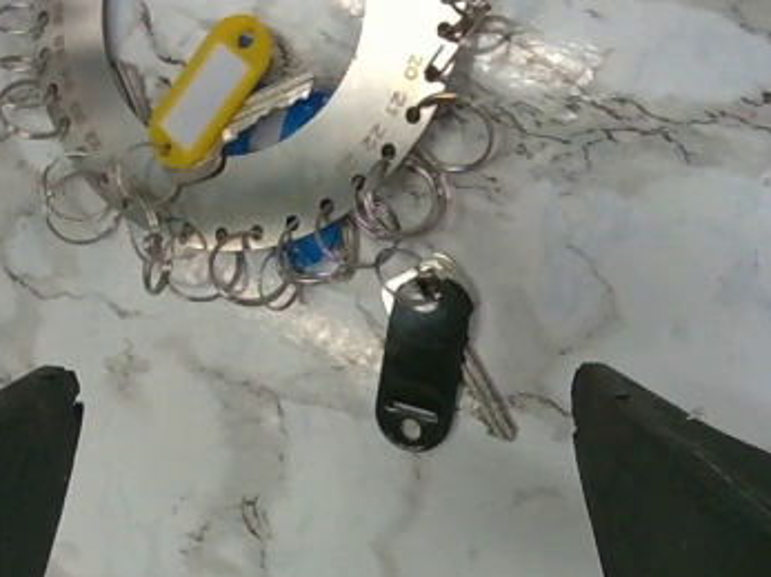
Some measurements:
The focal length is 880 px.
If the yellow key @ <212, 92> were moved to the other side of the black key @ <421, 362>, which way would it travel in the picture, right or left?
a) left b) right

b)

Is pulling the black key @ <421, 362> to the right in the photo a way to move it away from the yellow key @ <212, 92>?
a) yes b) no

a)

